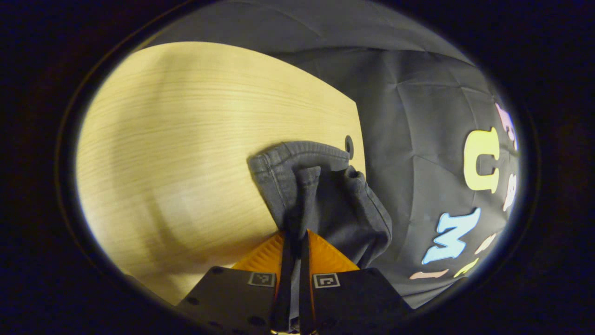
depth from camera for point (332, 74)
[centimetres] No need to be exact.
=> Around 68 centimetres.
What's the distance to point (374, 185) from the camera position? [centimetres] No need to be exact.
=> It's 63 centimetres away.
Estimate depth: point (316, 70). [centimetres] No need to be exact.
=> I'd estimate 72 centimetres.
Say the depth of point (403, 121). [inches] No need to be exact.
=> Estimated at 20 inches.
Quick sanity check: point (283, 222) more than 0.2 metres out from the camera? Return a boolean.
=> false
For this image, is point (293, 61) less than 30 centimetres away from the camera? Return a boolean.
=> false
